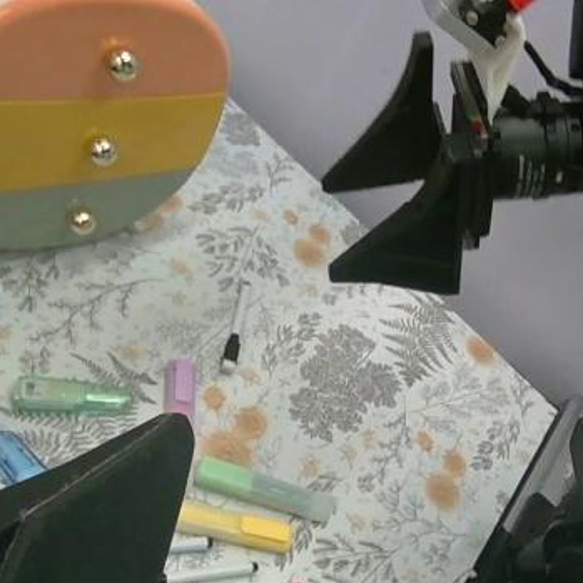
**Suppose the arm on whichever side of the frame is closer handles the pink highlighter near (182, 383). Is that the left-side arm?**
yes

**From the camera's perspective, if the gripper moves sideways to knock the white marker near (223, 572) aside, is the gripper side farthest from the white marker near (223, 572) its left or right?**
right

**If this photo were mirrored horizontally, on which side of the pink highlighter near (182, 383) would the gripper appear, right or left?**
left

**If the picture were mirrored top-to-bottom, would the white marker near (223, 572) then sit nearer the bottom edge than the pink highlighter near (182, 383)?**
no

